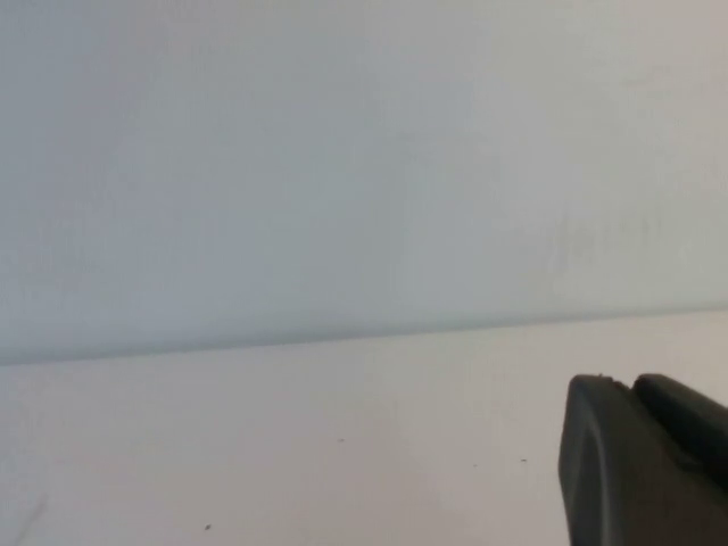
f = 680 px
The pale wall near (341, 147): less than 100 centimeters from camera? Yes.
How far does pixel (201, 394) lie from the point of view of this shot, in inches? 28.8
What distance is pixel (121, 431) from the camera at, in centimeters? 67.0
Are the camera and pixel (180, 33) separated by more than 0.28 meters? Yes.
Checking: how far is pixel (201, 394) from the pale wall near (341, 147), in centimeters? 30.2
